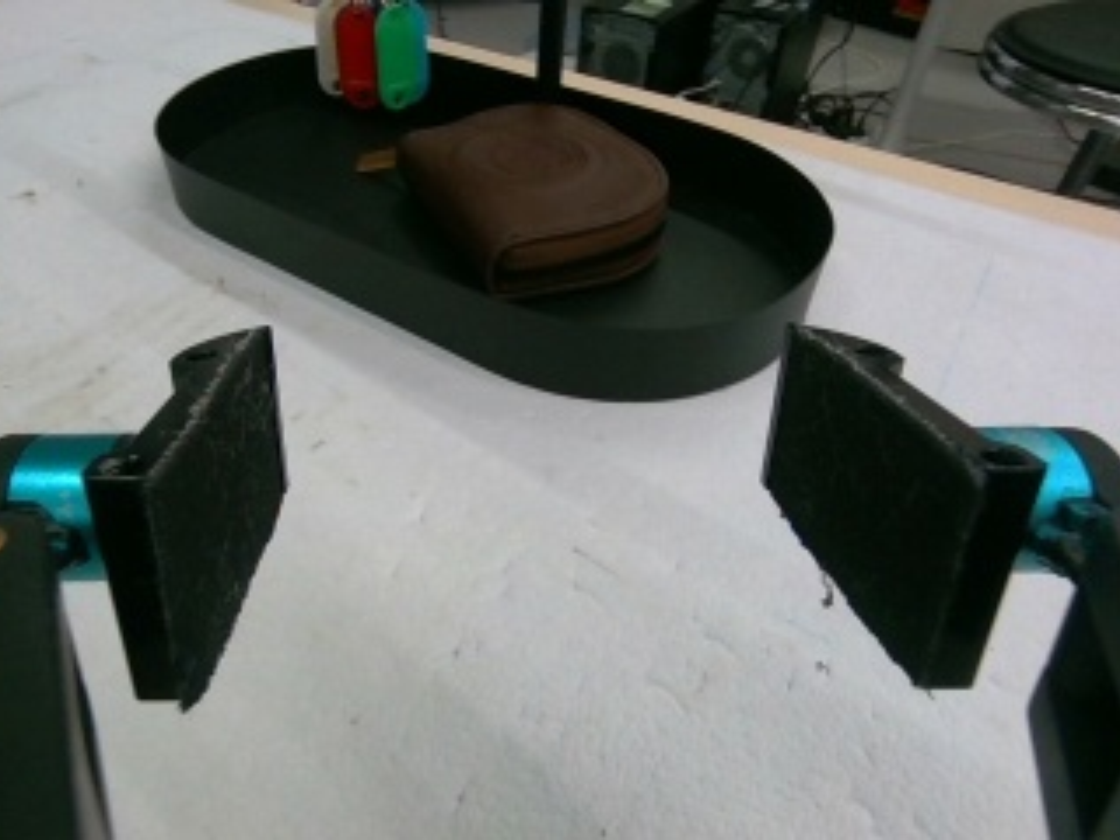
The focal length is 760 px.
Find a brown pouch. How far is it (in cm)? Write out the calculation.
Position in the image: (540, 187)
Edge pixels: (432, 214), (667, 177)
Size in pixels = √((667 - 432)² + (214 - 177)²) = 238 px
Actual size ≈ 9.0 cm
Depth = focal length × actual size / size in pixels = 760 × 9.0 / 238 = 28.7 cm
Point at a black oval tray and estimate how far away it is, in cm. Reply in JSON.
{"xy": [663, 337], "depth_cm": 22.4}
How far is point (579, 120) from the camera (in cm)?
32.4
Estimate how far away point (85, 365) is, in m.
0.259
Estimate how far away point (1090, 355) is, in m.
0.256
